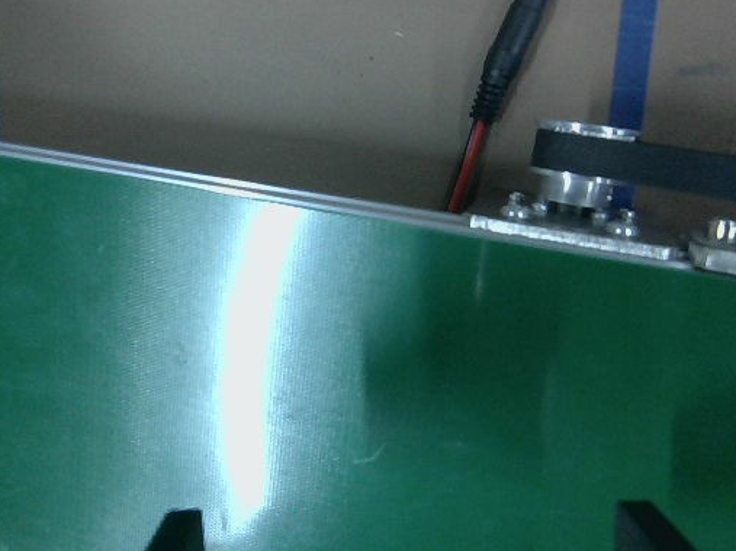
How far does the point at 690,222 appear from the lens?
0.21 meters

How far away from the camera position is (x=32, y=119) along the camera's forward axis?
10.51 inches

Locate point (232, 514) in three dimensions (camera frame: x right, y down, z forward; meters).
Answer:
(-0.040, 0.070, 0.197)

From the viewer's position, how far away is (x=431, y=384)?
17.3 centimetres

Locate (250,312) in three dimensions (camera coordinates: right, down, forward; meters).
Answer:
(-0.032, 0.010, 0.183)

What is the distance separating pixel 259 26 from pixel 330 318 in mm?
118

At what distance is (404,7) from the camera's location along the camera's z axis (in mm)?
220

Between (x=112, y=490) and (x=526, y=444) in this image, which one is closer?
(x=526, y=444)

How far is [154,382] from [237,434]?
2.9 cm

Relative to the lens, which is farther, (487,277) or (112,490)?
(112,490)

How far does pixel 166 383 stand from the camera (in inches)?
7.68

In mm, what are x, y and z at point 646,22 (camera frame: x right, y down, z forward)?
(84, -76, 201)

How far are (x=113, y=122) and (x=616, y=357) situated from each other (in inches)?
7.92

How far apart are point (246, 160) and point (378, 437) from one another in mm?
118

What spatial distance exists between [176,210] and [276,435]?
0.07 meters

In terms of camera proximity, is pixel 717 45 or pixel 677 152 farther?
pixel 717 45

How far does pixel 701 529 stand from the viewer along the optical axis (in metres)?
0.16

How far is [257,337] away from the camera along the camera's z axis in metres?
0.18

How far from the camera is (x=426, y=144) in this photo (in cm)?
22.7

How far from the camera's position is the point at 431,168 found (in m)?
0.23

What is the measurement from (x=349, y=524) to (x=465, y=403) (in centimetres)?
5.0
